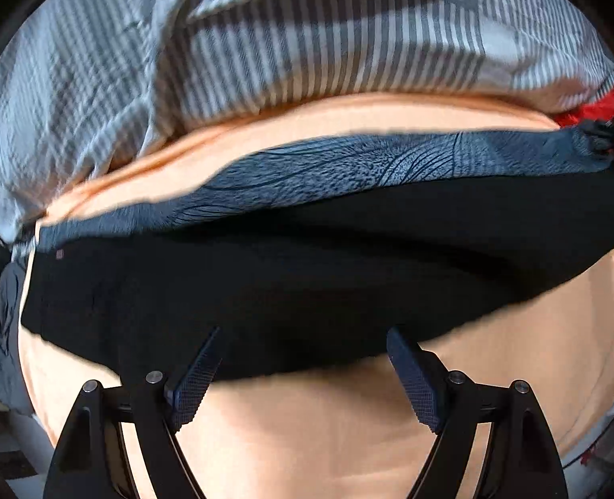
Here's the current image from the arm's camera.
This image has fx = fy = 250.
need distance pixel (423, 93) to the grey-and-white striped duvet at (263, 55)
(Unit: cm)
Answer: That's roughly 19.7 centimeters.
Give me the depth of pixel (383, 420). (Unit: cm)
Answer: Maybe 17.2 centimeters.
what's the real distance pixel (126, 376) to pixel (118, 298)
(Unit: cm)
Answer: Straight line: 8.2 centimeters.
